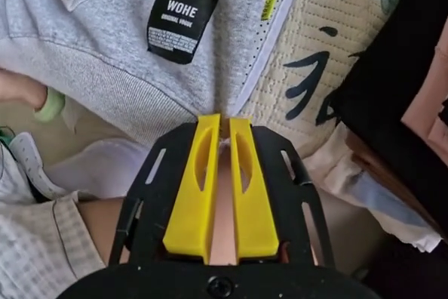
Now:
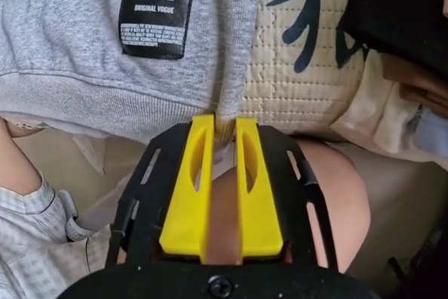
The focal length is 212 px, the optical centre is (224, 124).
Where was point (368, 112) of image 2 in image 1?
[325, 161]
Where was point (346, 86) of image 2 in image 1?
[316, 138]
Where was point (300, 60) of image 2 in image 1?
[292, 112]
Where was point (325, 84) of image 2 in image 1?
[302, 133]
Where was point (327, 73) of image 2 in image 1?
[307, 126]
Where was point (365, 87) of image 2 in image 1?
[329, 144]
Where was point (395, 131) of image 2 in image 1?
[340, 179]
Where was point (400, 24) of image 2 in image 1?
[369, 115]
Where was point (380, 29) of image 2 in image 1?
[353, 113]
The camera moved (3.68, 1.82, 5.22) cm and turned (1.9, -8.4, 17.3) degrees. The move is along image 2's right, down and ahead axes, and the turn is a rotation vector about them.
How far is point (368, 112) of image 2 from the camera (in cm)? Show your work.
In image 1: (325, 161)
Lens distortion: too large to triangulate
Depth by eye ≈ 15.6 cm
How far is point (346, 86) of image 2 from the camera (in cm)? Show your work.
In image 1: (316, 138)
Lens distortion: too large to triangulate
Depth by eye ≈ 15.5 cm
